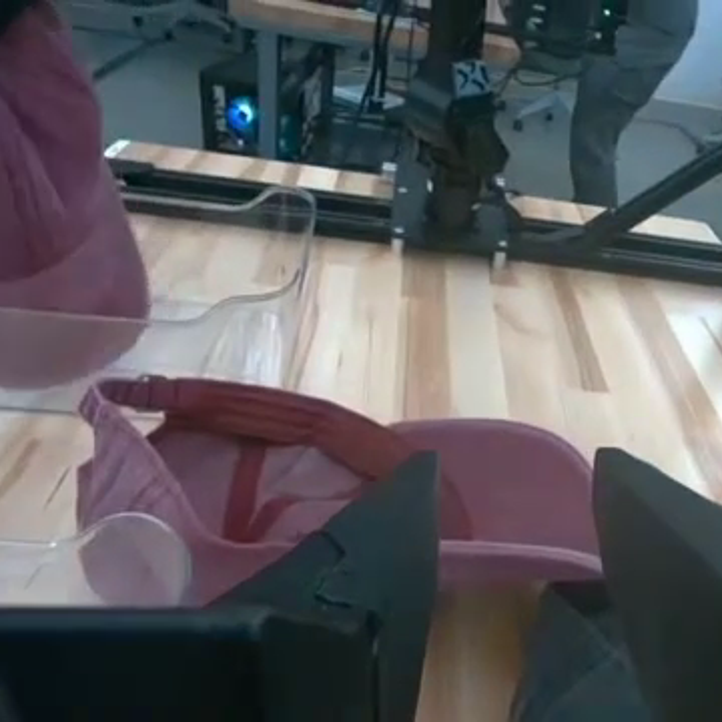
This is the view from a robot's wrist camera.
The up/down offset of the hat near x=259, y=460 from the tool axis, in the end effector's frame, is 13.8 centimeters down.
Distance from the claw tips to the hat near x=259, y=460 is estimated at 33.0 centimeters.
